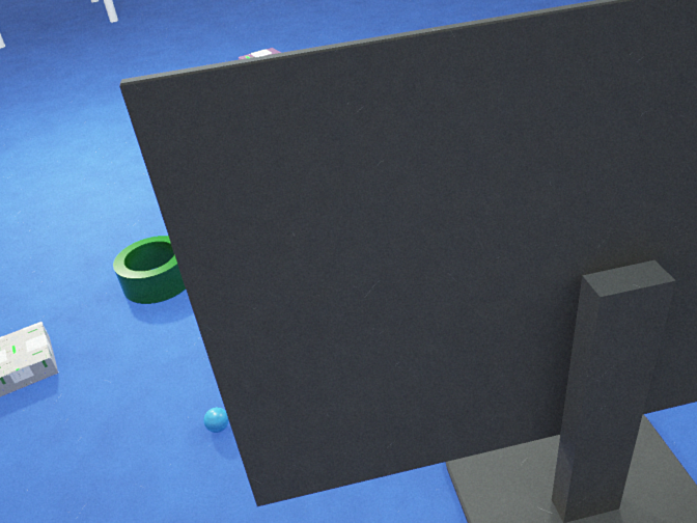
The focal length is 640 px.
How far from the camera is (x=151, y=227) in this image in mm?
1110

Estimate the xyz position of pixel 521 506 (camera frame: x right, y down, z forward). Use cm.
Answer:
(16.3, 23.2, 60.6)

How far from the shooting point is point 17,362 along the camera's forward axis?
2.684 ft

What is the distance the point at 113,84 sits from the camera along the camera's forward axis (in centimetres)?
173.3

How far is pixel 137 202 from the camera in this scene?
118.7cm

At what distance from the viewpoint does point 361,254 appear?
1.328 ft

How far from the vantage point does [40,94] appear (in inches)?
67.96

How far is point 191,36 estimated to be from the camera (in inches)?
79.61

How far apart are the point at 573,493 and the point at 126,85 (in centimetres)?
48.9

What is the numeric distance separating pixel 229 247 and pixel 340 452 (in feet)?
0.706

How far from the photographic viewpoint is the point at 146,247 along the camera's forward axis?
98.5 cm

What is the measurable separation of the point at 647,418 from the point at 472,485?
20.5 centimetres

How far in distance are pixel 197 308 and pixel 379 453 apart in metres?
0.210

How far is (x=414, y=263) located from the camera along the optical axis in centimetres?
41.7

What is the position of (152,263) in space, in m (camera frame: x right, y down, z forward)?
(-0.305, 0.002, 1.003)

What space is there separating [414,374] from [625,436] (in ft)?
0.649

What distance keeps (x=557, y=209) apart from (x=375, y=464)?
257 mm

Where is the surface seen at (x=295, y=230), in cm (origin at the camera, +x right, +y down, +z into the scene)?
(-3.2, -1.8, 38.5)
